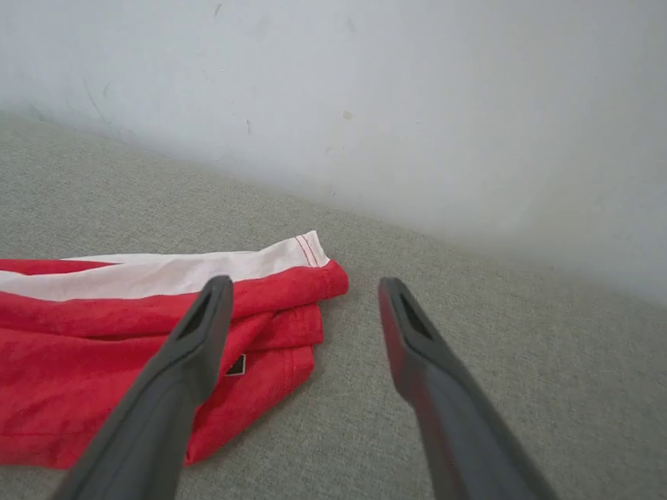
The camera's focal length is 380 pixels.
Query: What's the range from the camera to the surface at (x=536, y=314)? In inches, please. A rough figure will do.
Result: About 12in
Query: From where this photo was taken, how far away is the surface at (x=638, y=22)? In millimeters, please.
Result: About 296mm
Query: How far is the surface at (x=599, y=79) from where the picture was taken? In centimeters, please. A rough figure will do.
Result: About 33cm
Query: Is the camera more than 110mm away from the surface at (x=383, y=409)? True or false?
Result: True
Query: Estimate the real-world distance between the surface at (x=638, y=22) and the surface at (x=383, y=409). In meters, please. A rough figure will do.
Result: About 0.34m
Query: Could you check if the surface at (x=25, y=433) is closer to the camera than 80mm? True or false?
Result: False
